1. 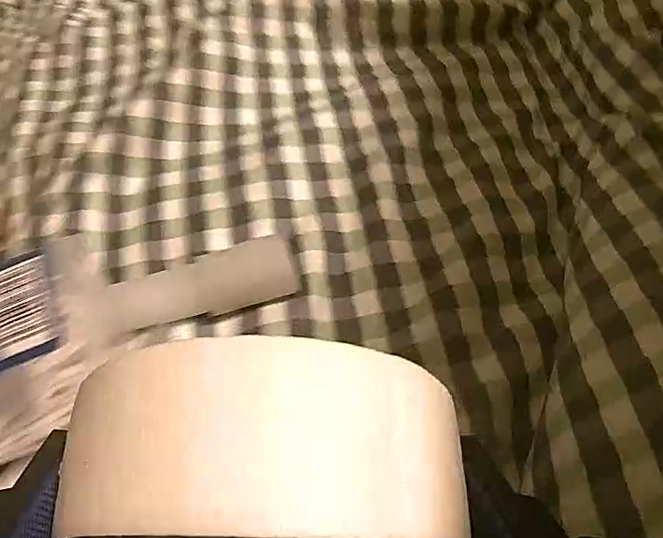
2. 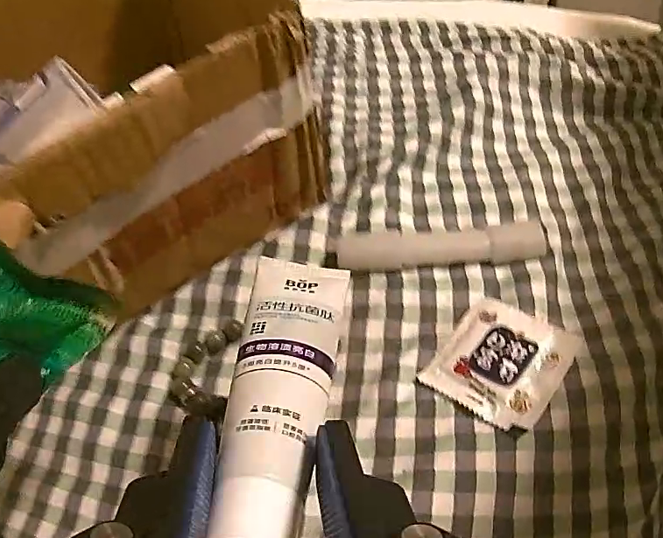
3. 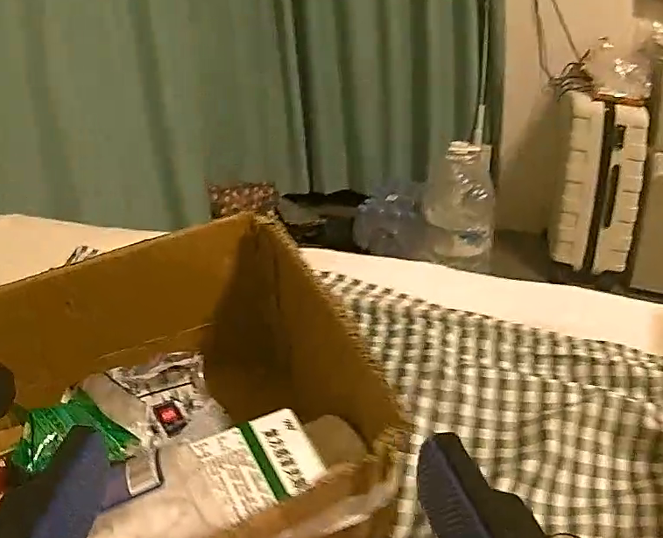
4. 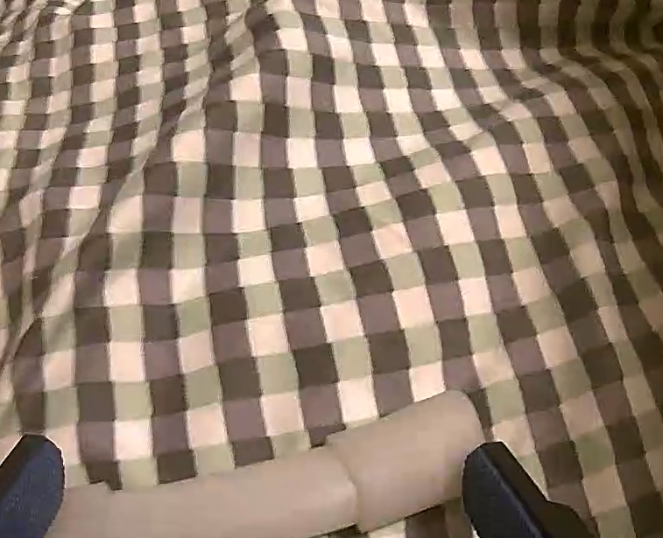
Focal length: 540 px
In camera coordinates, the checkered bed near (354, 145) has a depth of 16.7 cm.
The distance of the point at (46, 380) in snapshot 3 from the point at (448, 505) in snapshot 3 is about 37.7 cm.
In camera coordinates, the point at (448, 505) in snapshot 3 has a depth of 10.3 cm.
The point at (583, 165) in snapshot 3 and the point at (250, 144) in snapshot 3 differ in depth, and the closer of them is the point at (583, 165) in snapshot 3.
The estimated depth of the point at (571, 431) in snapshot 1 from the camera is 13.6 cm.
